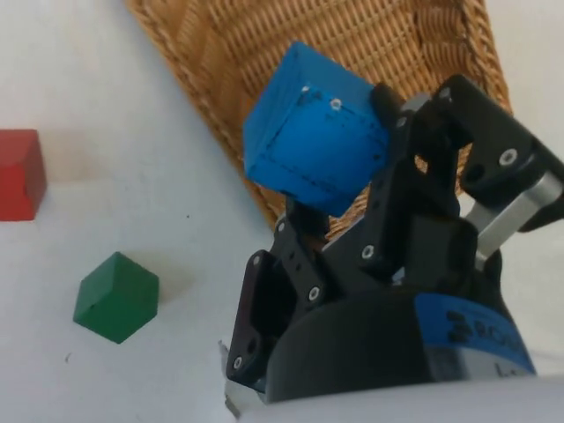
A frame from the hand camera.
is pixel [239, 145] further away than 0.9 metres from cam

no

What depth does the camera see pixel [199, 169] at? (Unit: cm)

44.1 centimetres

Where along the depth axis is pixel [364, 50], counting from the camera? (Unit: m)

0.385 metres

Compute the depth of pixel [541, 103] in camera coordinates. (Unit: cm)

44.3 centimetres

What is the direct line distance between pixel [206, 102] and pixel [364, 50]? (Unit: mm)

125 millimetres

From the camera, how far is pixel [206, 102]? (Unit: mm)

338 millimetres

